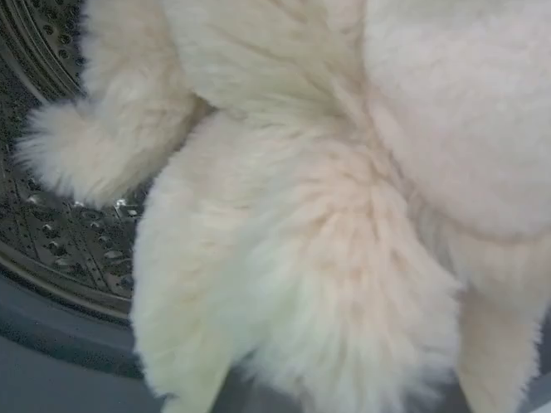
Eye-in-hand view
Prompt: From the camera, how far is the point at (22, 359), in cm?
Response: Approx. 19.9 centimetres.

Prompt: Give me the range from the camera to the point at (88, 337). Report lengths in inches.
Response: Approx. 9.0 inches.

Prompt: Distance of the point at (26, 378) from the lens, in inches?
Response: Approx. 7.7 inches.

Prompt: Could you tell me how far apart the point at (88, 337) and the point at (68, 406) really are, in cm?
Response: Approx. 3.7 centimetres.

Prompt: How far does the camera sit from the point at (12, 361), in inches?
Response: Approx. 7.7 inches.

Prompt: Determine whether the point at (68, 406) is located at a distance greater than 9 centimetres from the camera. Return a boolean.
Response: True

